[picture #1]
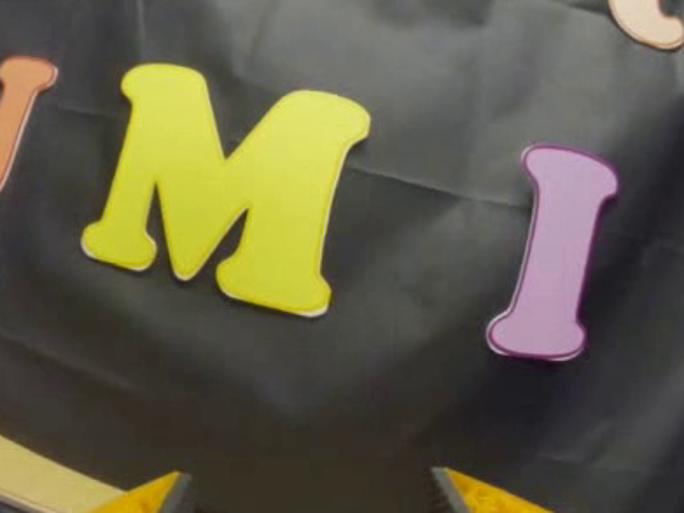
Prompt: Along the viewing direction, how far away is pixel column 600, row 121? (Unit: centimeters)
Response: about 78.8 cm

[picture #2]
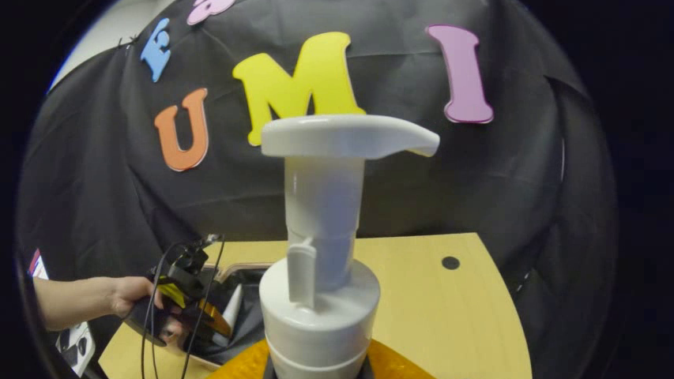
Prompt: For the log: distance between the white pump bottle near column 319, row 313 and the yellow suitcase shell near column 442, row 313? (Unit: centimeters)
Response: about 53.2 cm

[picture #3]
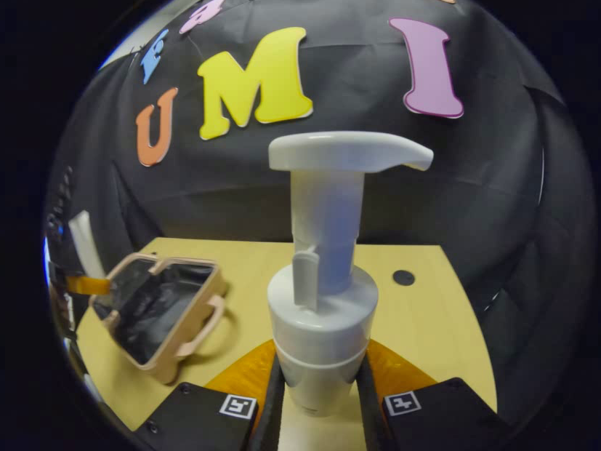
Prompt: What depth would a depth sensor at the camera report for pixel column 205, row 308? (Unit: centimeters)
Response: about 41.6 cm

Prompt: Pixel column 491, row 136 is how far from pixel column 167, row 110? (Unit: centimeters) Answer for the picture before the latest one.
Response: about 105.9 cm

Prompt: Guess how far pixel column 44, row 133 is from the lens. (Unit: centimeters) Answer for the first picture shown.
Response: about 79.3 cm

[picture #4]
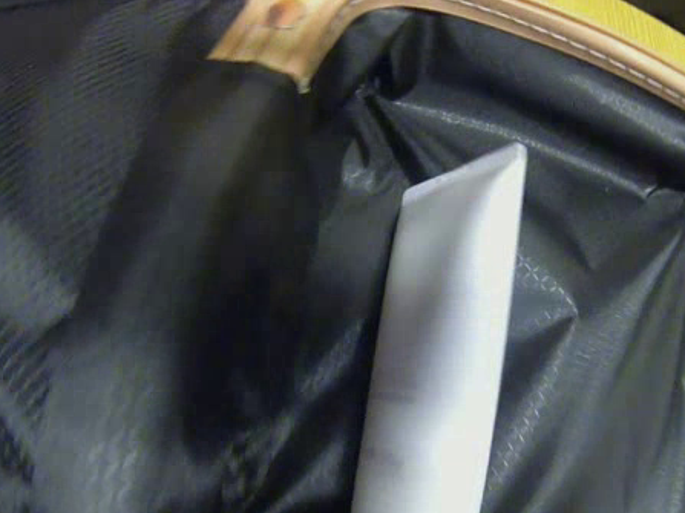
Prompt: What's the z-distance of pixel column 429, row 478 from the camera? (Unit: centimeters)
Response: about 11.9 cm

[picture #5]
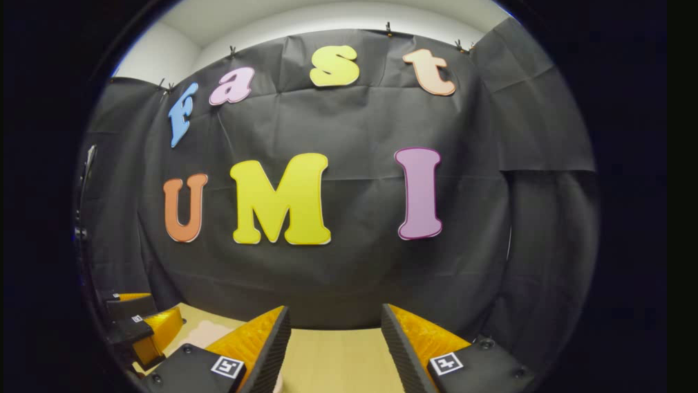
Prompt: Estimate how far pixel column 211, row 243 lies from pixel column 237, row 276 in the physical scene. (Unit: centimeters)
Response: about 16.8 cm

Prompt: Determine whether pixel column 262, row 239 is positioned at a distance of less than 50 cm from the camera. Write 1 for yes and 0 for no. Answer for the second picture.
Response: 0

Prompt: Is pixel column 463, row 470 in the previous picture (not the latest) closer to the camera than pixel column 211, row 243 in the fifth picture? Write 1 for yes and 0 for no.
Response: 1

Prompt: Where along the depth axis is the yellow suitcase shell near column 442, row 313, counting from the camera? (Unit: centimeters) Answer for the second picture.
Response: about 47.3 cm

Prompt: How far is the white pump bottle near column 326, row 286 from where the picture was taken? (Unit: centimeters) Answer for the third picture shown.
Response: about 8.1 cm

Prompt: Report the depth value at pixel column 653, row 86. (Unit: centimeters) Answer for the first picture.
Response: about 78.8 cm

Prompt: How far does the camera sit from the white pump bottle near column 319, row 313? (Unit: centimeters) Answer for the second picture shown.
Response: about 7.1 cm

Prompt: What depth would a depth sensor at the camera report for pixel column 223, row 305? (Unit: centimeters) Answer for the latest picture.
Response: about 69.1 cm

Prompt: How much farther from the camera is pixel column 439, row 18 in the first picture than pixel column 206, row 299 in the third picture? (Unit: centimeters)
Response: 34.8 cm

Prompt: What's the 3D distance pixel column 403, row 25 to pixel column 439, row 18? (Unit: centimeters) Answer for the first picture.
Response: about 5.8 cm

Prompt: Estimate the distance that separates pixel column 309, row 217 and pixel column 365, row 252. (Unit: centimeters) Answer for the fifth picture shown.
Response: about 21.6 cm

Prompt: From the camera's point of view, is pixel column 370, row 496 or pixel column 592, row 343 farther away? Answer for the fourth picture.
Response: pixel column 592, row 343

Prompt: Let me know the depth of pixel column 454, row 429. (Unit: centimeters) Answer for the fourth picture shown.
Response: about 12.2 cm

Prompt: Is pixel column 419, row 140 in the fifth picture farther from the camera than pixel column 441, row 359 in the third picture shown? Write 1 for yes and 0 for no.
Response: 1

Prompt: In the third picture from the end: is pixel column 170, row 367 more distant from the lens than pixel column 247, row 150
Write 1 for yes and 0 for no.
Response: 0

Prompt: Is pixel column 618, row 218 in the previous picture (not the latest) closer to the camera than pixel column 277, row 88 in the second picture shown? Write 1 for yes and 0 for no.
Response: 1

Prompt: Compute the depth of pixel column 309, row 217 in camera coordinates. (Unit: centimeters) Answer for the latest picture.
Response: about 70.1 cm

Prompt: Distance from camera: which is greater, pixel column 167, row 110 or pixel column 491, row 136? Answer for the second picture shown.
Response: pixel column 167, row 110

